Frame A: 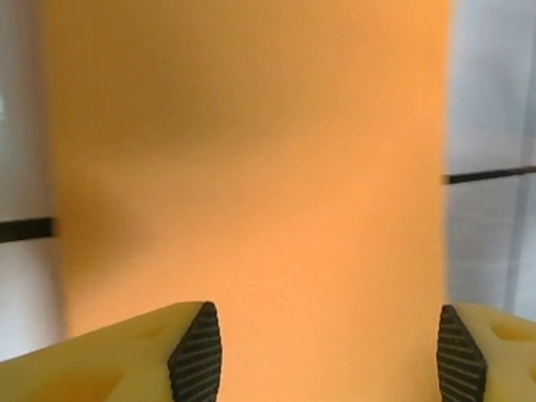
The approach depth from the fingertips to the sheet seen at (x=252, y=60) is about six centimetres.
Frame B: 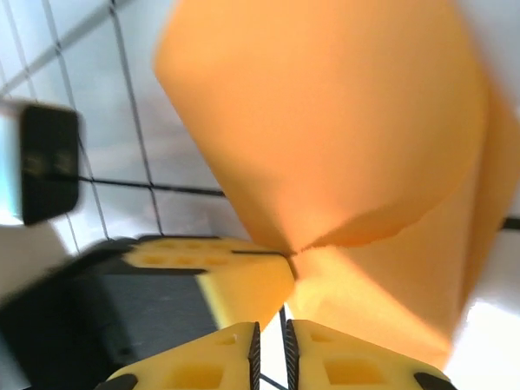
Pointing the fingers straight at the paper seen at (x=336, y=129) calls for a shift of two centimetres right and five centimetres up.
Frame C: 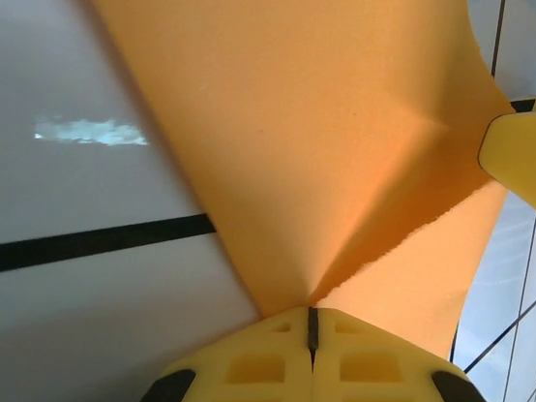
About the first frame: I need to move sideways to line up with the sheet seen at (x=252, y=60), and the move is two centimetres left.
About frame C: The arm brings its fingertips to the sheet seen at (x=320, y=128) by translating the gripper zero centimetres right, five centimetres up and two centimetres forward.
